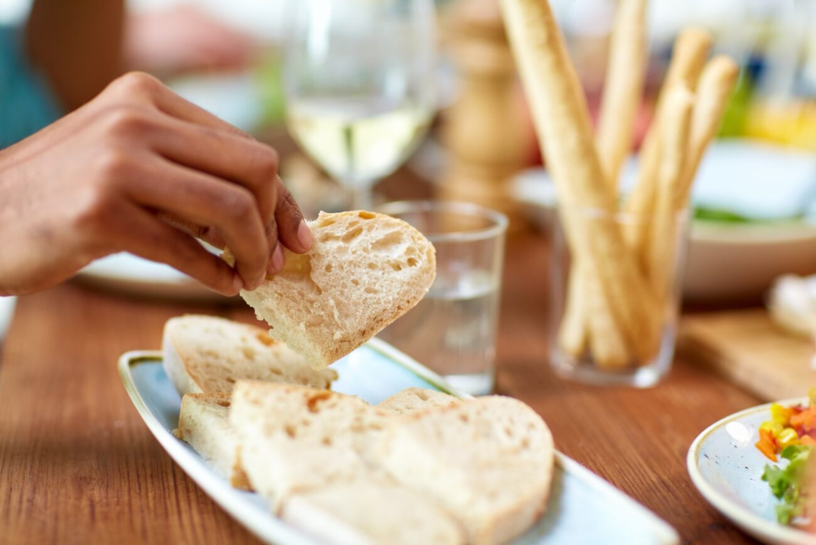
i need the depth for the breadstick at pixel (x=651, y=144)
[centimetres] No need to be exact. 65 cm.
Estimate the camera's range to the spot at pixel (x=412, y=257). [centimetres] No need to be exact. 55 cm.
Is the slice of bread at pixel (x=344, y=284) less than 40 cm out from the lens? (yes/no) No.
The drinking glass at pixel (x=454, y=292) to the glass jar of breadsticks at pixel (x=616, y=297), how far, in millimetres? 83 mm.
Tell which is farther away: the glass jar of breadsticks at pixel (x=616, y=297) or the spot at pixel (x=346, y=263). The glass jar of breadsticks at pixel (x=616, y=297).
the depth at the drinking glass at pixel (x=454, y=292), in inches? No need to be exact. 25 in.
